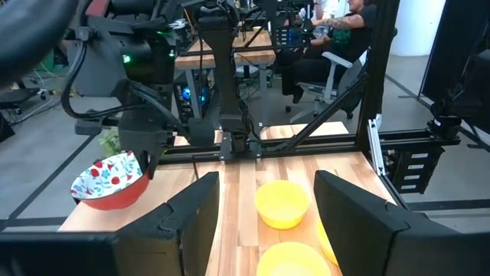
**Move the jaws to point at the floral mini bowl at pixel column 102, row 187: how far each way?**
Needs 10.0 inches left and 6.4 inches down to point at the floral mini bowl at pixel column 102, row 187.

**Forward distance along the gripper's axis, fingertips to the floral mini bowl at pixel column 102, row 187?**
The floral mini bowl at pixel column 102, row 187 is 10.5 inches ahead.

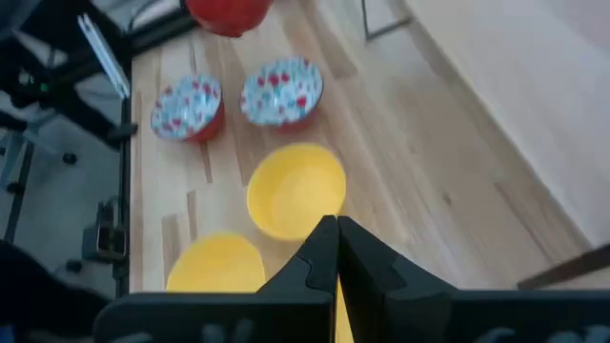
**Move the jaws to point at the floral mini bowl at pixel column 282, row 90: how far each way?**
Needs 1.7 inches left and 0.3 inches up to point at the floral mini bowl at pixel column 282, row 90.

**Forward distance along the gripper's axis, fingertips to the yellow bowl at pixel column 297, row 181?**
The yellow bowl at pixel column 297, row 181 is 11.1 inches ahead.

